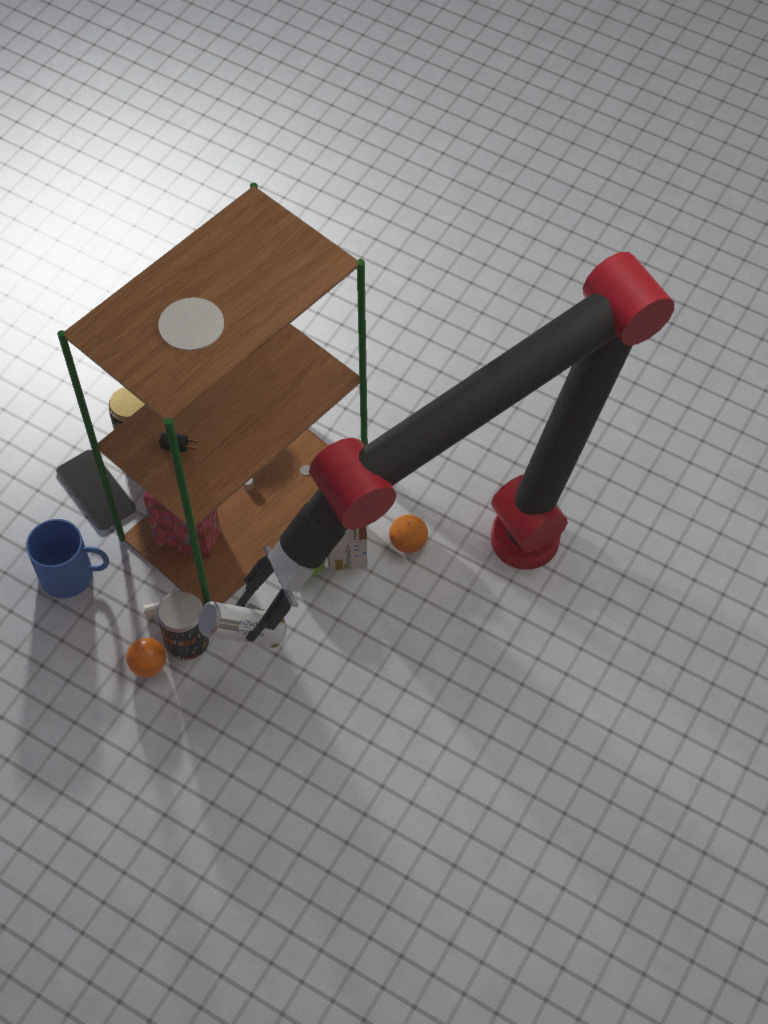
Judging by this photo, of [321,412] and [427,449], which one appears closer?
[427,449]

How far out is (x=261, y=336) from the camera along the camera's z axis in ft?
6.90

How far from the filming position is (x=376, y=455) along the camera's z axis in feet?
6.97

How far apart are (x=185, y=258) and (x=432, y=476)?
0.68m

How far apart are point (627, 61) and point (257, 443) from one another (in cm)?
139.4

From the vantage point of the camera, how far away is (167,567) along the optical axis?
8.396 feet

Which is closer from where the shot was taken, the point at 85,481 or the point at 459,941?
the point at 459,941

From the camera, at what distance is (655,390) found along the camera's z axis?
2.76 metres

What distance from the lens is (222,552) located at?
2574mm

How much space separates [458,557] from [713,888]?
0.68 m

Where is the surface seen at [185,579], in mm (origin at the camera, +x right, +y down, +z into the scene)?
(-335, 114, 2547)

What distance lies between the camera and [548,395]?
2752 mm

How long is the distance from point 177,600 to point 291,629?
20.8cm

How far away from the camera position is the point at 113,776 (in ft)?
7.79

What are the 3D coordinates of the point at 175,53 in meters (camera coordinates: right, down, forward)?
(-0.443, -0.974, 3.211)

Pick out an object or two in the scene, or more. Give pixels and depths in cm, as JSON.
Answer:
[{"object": "can", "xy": [237, 624], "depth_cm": 224.5}]

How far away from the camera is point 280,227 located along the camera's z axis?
2207 mm

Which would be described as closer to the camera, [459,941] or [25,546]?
[459,941]
